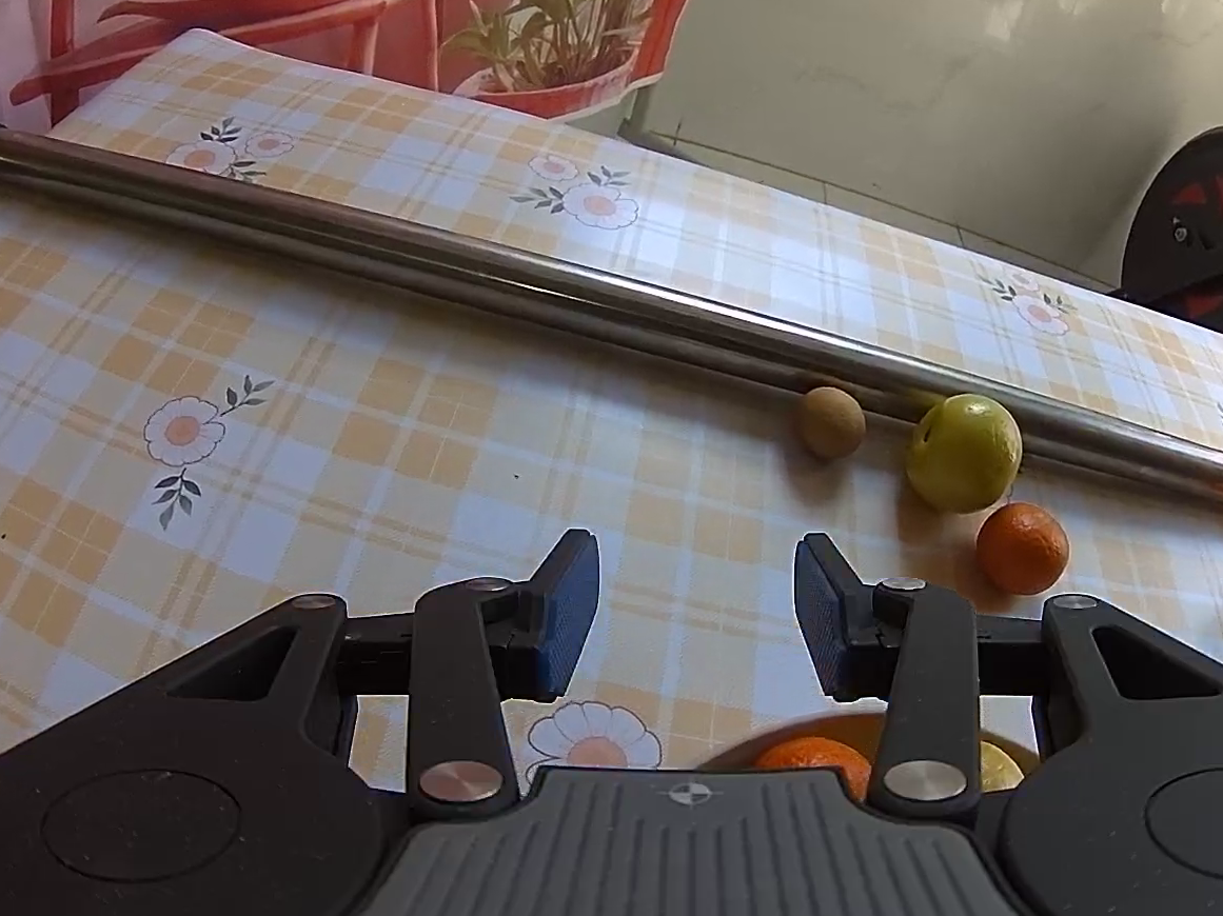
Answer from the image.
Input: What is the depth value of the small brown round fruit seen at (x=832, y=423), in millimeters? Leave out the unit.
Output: 301
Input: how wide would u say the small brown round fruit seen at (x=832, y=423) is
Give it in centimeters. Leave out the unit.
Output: 2.7
